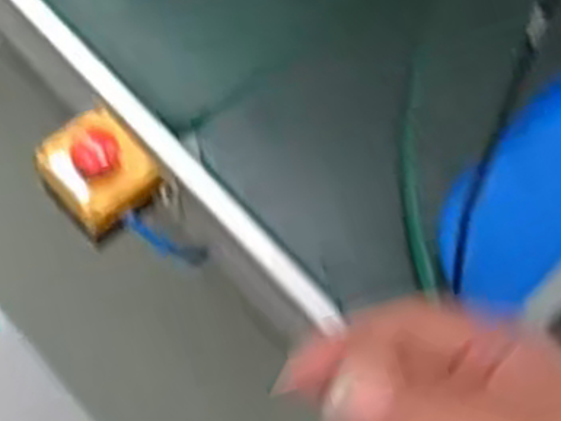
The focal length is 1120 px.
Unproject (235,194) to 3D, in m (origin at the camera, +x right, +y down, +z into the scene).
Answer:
(-0.036, -0.013, 0.893)

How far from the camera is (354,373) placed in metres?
0.369

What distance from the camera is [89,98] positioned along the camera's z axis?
94.5 centimetres

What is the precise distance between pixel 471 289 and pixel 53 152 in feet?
1.153

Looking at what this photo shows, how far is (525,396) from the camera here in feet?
1.243

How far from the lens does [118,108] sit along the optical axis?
0.908 metres

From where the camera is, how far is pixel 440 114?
808 mm

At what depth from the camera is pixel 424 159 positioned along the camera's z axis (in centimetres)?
82.1

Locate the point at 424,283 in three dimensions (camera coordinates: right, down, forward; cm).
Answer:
(10.6, 5.3, 83.0)

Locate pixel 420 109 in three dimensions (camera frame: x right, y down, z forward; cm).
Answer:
(10.3, -7.4, 81.8)

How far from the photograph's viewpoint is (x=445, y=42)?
2.619 ft

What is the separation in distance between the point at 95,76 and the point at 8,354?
604 mm

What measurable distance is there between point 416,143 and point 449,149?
1.14 inches

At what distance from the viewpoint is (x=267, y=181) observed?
0.913m

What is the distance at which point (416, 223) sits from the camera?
837 millimetres
